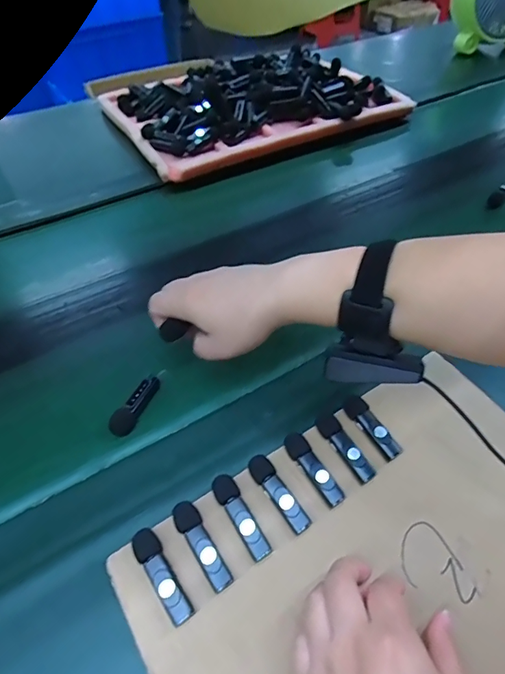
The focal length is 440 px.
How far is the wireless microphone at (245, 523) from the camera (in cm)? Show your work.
Edges: (217, 476), (265, 557)
Actual size across the view: about 7.1 cm
Size in pixels = sqrt((265 - 217)^2 + (557 - 476)^2) = 94 px
Depth = focal length * actual size / size in pixels = 440 * 7.1 / 94 = 33.2 cm
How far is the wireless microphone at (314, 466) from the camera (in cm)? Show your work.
Edges: (288, 435), (338, 504)
Actual size across the view: about 6.9 cm
Size in pixels = sqrt((338 - 288)^2 + (504 - 435)^2) = 85 px
Depth = focal length * actual size / size in pixels = 440 * 6.9 / 85 = 35.7 cm
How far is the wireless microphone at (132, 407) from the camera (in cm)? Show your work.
Edges: (154, 376), (114, 435)
Actual size across the view: about 6.6 cm
Size in pixels = sqrt((154 - 114)^2 + (435 - 376)^2) = 71 px
Depth = focal length * actual size / size in pixels = 440 * 6.6 / 71 = 40.9 cm
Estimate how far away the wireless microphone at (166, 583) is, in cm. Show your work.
Edges: (138, 531), (183, 623)
Actual size across the view: about 7.1 cm
Size in pixels = sqrt((183 - 138)^2 + (623 - 531)^2) = 102 px
Depth = focal length * actual size / size in pixels = 440 * 7.1 / 102 = 30.6 cm
